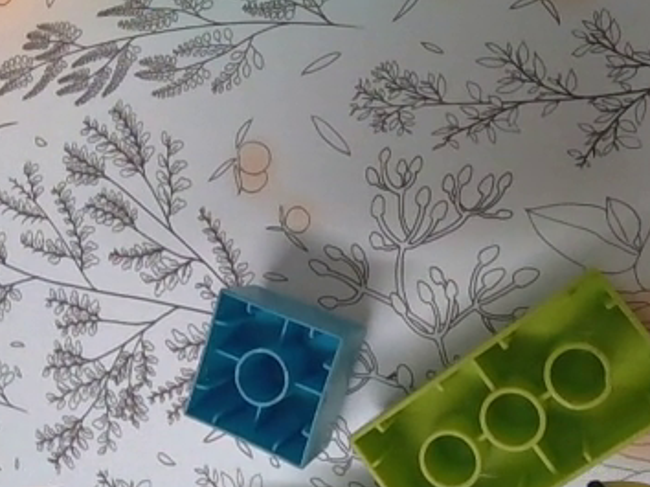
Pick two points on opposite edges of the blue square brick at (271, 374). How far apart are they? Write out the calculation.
Actual size ≈ 3.5 cm
Edge pixels: (203, 351), (342, 399)
Size in pixels = √((342 − 203)² + (399 − 351)²) = 147 px
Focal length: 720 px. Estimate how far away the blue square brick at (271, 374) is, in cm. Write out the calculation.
Distance from the camera = focal length × actual size ÷ size in pixels = 720 × 3.5 ÷ 147 = 17.1 cm
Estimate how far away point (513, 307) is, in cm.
16.7
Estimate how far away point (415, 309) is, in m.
0.175
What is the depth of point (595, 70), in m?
0.162
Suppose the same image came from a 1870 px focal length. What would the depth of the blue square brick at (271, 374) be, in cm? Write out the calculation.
Distance from the camera = focal length × actual size ÷ size in pixels = 1870 × 3.5 ÷ 147 = 44.5 cm
